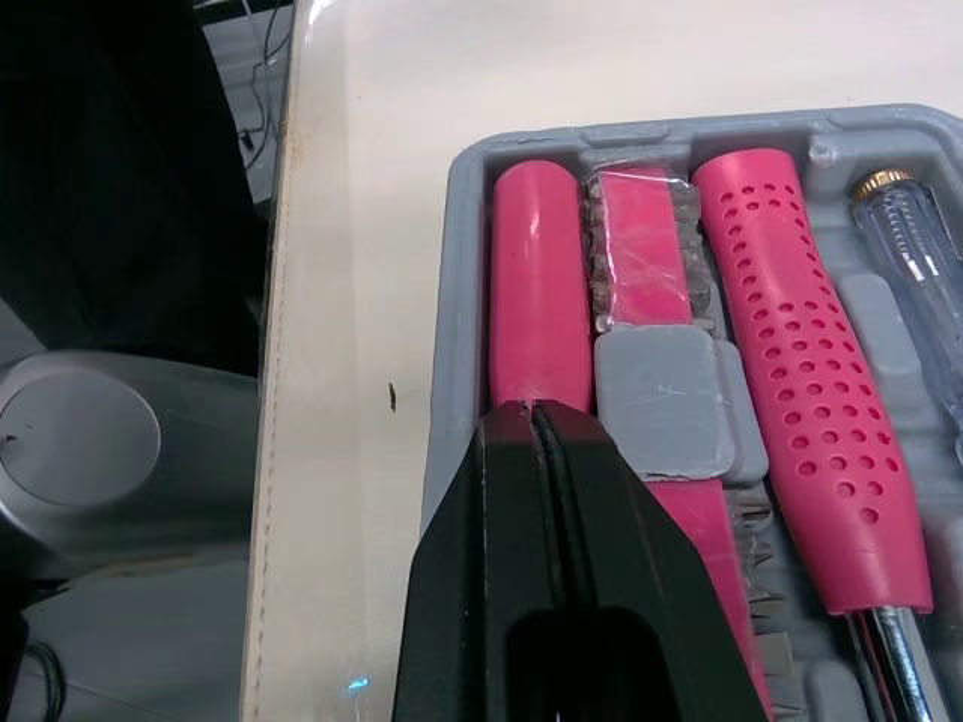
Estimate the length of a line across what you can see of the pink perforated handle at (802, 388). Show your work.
True size ≈ 2.0 cm
Opposite edges: (754, 404), (867, 369)
Size in pixels = √((867 − 754)² + (404 − 369)²) = 118 px
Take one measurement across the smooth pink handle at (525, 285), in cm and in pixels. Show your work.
True size ≈ 2.0 cm
Opposite edges: (491, 285), (586, 285)
Size in pixels = 586 − 491 = 95 px
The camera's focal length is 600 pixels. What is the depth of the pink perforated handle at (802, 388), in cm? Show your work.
Depth = focal length × true size / size in pixels = 600 × 2.0 / 118 = 10.2 cm
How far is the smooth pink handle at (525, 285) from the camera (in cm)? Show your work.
Depth = focal length × true size / size in pixels = 600 × 2.0 / 95 = 12.6 cm
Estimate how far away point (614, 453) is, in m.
0.08
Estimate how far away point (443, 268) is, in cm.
12.9
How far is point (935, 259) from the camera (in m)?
0.12
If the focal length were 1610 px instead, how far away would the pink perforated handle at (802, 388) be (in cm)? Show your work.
Depth = focal length × true size / size in pixels = 1610 × 2.0 / 118 = 27.3 cm
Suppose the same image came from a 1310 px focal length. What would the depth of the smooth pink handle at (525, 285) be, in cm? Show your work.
Depth = focal length × true size / size in pixels = 1310 × 2.0 / 95 = 27.6 cm
